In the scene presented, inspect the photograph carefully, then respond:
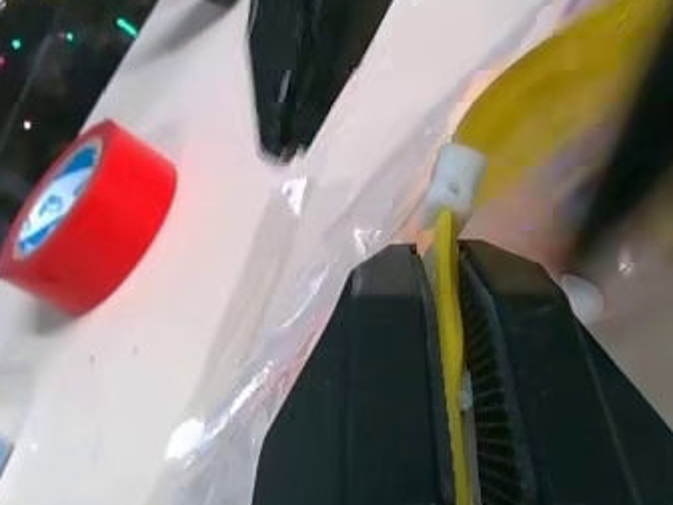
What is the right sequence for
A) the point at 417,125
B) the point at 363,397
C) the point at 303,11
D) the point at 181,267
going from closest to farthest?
the point at 363,397 < the point at 303,11 < the point at 417,125 < the point at 181,267

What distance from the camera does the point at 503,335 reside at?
0.07m

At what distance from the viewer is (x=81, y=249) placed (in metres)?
0.43

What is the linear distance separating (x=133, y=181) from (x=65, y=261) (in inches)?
2.20

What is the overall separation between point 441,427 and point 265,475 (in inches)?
0.59

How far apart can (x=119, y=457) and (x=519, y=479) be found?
0.30 meters

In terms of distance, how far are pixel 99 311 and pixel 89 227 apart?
0.162 feet

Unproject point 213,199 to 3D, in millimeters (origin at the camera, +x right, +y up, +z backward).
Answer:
(-64, 27, -417)

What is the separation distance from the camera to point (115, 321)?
0.42m

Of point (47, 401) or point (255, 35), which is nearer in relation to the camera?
point (255, 35)

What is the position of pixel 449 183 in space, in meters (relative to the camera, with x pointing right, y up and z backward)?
(0.014, 0.008, -0.096)

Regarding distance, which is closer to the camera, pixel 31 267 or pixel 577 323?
pixel 577 323

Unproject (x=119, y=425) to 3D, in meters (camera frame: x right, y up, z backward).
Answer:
(-0.094, -0.076, -0.353)

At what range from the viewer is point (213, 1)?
585mm

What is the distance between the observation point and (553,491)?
0.06m

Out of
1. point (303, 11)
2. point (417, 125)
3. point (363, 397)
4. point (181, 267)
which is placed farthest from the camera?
point (181, 267)

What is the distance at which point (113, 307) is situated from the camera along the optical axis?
0.43 meters

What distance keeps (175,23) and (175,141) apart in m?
0.22

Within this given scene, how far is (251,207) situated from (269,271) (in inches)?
2.22

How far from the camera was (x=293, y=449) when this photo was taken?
0.07 metres

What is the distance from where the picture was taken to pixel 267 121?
99 mm

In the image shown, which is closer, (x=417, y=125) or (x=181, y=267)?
(x=417, y=125)

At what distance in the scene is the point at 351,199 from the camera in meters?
0.31
